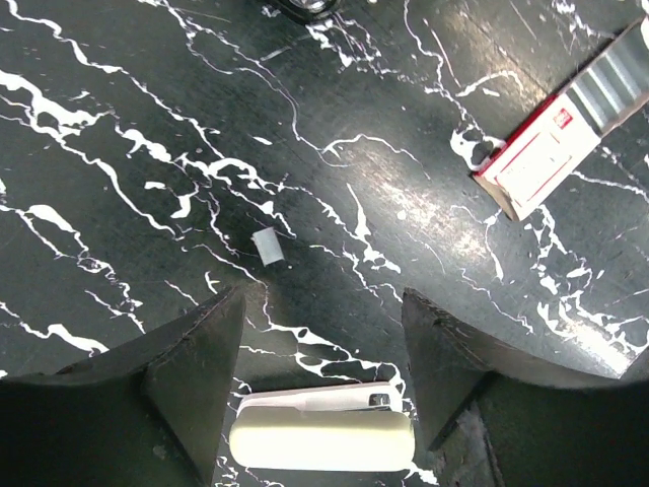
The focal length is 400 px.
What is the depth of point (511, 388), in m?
0.06
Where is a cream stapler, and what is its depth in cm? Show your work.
Location: (322, 442)
Edges: (231, 426), (413, 426)
Span in pixels = 413 - 231 = 182 px
Actual span: about 10.2 cm
Distance from the camera = focal length * actual span / span in pixels = 400 * 10.2 / 182 = 22.4 cm
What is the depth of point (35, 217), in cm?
23.1
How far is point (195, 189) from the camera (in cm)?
23.5
